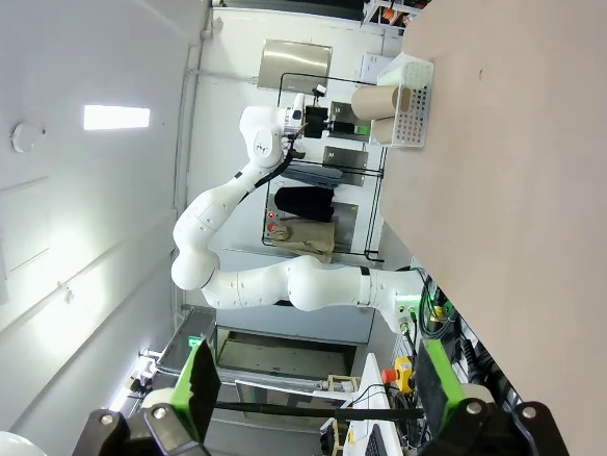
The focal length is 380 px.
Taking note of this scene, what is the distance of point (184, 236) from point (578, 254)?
882 millimetres

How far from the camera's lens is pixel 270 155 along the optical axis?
1.008 m

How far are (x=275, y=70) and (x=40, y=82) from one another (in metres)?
2.633

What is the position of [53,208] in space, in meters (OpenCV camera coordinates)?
(-1.431, -0.117, 1.833)

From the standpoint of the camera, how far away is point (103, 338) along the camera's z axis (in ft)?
8.598

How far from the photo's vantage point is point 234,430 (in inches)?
110.58

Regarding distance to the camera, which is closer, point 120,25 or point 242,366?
point 120,25

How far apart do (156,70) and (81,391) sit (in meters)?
2.629

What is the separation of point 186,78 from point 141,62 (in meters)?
1.062

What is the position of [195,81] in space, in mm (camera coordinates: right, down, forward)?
(-1171, -1586, 3789)

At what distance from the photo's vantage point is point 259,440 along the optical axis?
108.64 inches

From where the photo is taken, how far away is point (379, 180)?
4.072 m

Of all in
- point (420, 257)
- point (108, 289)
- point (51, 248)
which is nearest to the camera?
point (420, 257)

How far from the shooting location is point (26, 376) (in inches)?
62.17

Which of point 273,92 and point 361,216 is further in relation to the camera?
point 361,216

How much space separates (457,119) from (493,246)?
0.262 meters

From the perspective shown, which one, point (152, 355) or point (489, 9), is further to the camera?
point (152, 355)

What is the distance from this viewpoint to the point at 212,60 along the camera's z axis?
3723 mm

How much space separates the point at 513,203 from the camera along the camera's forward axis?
15.76 inches

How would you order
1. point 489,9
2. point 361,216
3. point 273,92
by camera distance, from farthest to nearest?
point 361,216
point 273,92
point 489,9

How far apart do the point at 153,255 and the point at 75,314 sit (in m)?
1.416

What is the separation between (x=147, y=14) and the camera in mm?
2390

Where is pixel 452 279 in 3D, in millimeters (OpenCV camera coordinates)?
(232, 80, 554)
